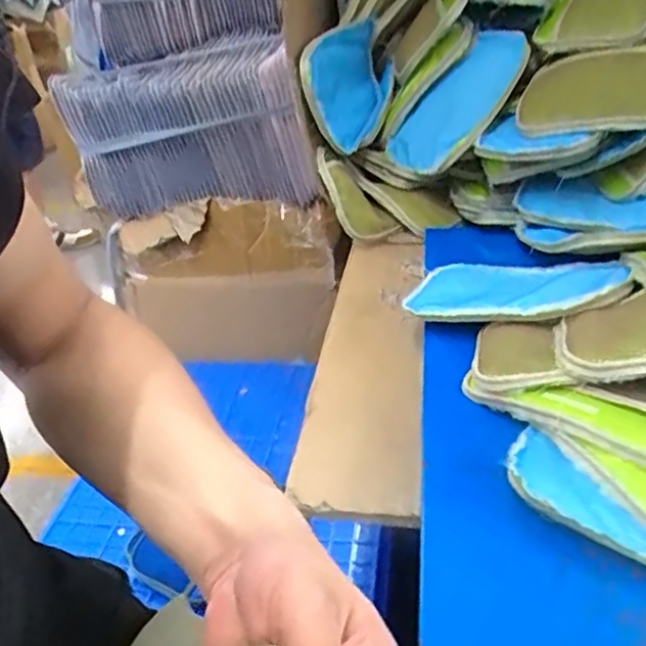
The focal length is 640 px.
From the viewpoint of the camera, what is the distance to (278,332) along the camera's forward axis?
112.1 centimetres

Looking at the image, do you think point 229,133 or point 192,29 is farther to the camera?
point 192,29

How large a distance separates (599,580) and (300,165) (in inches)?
29.80

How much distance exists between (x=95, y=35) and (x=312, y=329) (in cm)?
67.8

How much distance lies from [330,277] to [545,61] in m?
0.457

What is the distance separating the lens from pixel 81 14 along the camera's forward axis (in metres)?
1.177

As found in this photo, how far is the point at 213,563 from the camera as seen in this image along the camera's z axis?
30.0 centimetres

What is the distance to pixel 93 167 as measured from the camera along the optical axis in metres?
1.058

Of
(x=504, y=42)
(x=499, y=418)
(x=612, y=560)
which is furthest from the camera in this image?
(x=504, y=42)

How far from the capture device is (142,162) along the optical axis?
3.437ft

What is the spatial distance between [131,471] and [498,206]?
0.575 metres

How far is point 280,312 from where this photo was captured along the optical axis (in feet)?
3.623

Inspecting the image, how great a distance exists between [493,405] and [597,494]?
0.355 feet

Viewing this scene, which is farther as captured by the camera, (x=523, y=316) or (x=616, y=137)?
(x=616, y=137)

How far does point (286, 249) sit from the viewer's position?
1053 mm

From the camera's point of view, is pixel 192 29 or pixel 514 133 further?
pixel 192 29

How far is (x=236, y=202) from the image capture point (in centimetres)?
104.3

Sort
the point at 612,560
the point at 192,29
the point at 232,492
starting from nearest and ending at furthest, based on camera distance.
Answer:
1. the point at 232,492
2. the point at 612,560
3. the point at 192,29

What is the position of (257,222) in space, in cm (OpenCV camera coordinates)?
(-10.7, -16.4, 104.5)

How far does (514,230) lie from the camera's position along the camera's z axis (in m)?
0.720

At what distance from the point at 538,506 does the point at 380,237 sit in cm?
46.3

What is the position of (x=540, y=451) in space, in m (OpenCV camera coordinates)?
(0.149, 0.088, 0.440)

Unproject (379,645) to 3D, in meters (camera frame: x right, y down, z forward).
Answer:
(0.021, 0.121, 0.240)
